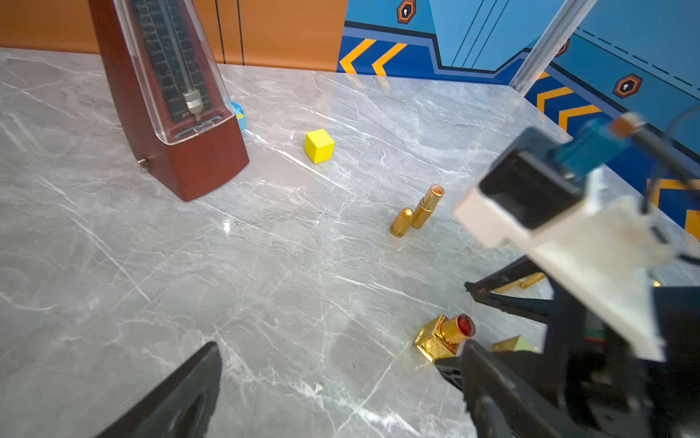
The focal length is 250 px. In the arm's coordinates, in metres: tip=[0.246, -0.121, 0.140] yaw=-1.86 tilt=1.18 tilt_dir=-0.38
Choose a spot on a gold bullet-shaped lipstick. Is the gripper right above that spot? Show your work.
Gold bullet-shaped lipstick: at (428, 203)
Spot straight below the gripper: (306, 393)
Gap right in the picture ≈ 0.121 m
Gap up in the picture ≈ 0.171 m
Picture right, in the arm's axes = (cos(yaw), sin(yaw)) = (cos(-1.86), sin(-1.86)) = (-0.285, -0.958)
Picture up, in the arm's axes = (-sin(yaw), cos(yaw)) = (0.958, -0.285)
Move = gap right * picture right + gap up * picture up = 0.121 * (-0.285, -0.958) + 0.171 * (0.958, -0.285) = (0.129, -0.165) m
New position = tip + move = (0.246, -0.121) + (0.129, -0.165) = (0.375, -0.286) m
Length of the move = sqrt(0.129^2 + (-0.165)^2) = 0.209 m
Lined up (within 0.02 m)? 0.209 >= 0.02, so no
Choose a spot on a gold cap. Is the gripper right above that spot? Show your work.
Gold cap: at (402, 222)
Spot straight below the gripper: (306, 393)
Gap right in the picture ≈ 0.094 m
Gap up in the picture ≈ 0.154 m
Picture right, in the arm's axes = (cos(yaw), sin(yaw)) = (cos(-1.86), sin(-1.86)) = (-0.285, -0.958)
Picture up, in the arm's axes = (-sin(yaw), cos(yaw)) = (0.958, -0.285)
Move = gap right * picture right + gap up * picture up = 0.094 * (-0.285, -0.958) + 0.154 * (0.958, -0.285) = (0.121, -0.134) m
New position = tip + move = (0.246, -0.121) + (0.121, -0.134) = (0.367, -0.255) m
Length of the move = sqrt(0.121^2 + (-0.134)^2) = 0.181 m
Lined up (within 0.02 m)? 0.181 >= 0.02, so no
